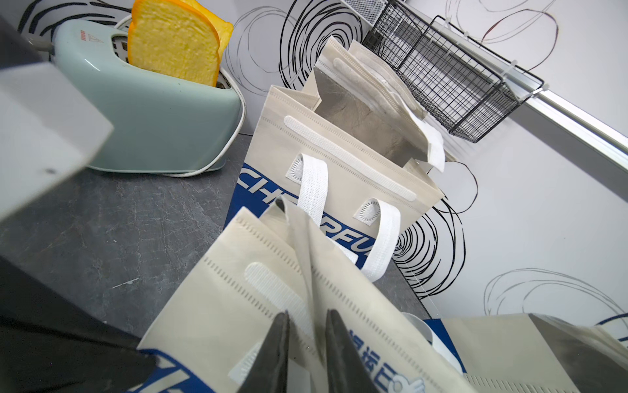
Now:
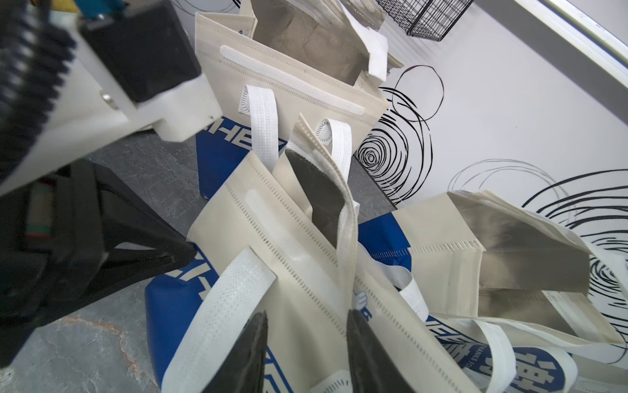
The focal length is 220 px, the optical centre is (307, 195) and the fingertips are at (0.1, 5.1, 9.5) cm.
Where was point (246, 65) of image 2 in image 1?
[305, 135]
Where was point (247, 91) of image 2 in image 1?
[302, 160]
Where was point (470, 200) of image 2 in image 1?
[565, 333]
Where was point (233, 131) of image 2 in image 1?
[274, 194]
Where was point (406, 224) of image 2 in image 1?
[462, 341]
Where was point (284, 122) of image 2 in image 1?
[330, 195]
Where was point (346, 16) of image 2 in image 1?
[405, 109]
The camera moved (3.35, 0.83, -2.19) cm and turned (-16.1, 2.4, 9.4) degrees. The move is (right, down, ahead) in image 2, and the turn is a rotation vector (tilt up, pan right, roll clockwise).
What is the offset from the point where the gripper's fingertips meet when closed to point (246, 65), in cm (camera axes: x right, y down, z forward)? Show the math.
Match in image 1: (305, 135)
Lens distortion: small
Without the rotation = (305, 135) rotated by (16.1, -2.4, -9.4) degrees = (278, 63)
Parallax in x = 278 - 246 = 32 px
Pixels from centre = 278 - 307 = -29 px
Depth = (focal length · move right - pixels from centre · move ahead) / parallax = (220 · 3.35 - (-29) · (-2.19)) / 32 = (737 - 63.51) / 32 = 673.49 / 32 = 21.0 cm
Right of the camera ≈ -5.9 cm
Down from the camera ≈ -11.6 cm
Offset = (right, down, depth) - fingertips = (-5.9, -11.6, 21.0) - (0.1, 5.1, 9.5) = (-6.0, -16.7, 11.5) cm
Between the fingers? no
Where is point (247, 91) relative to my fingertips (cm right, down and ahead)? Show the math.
Match in image 1: (302, 160)
Lens distortion: small
Without the rotation = (302, 160) rotated by (16.1, -2.4, -9.4) degrees = (280, 94)
Parallax in x = 280 - 247 = 33 px
Pixels from centre = 280 - 307 = -27 px
Depth = (focal length · move right - pixels from centre · move ahead) / parallax = (220 · 3.35 - (-27) · (-2.19)) / 33 = (737 - 59.13) / 33 = 677.87 / 33 = 20.5 cm
Right of the camera ≈ -5.6 cm
Down from the camera ≈ -9.1 cm
Offset = (right, down, depth) - fingertips = (-5.6, -9.1, 20.5) - (0.1, 5.1, 9.5) = (-5.7, -14.2, 11.0) cm
Between the fingers? no
